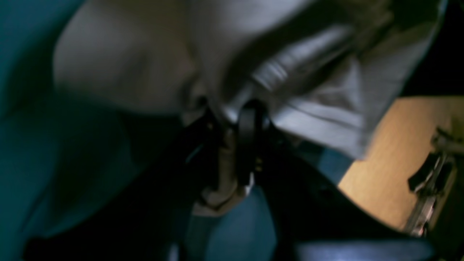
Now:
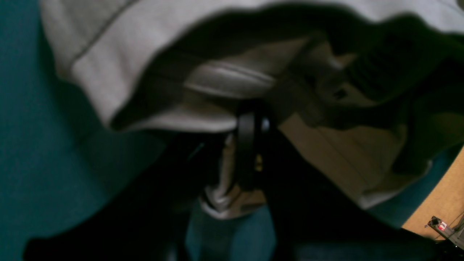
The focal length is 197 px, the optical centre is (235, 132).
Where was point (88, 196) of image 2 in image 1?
[8, 180]
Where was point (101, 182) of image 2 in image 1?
[25, 164]
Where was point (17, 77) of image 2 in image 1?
out of view
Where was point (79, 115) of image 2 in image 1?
[8, 90]
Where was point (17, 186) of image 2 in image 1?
out of view
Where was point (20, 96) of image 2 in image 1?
out of view
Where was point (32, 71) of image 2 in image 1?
out of view
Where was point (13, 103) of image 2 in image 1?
out of view
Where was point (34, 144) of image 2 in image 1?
out of view
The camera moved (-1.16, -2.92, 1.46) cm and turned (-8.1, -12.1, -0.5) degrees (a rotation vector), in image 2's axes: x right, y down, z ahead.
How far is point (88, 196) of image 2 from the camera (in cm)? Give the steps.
Match in image 1: (8, 180)
Lens distortion: too large to triangulate
Depth: about 11.4 cm
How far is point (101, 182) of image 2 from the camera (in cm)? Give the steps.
Match in image 1: (25, 164)
Lens distortion: too large to triangulate
Depth: about 11.3 cm
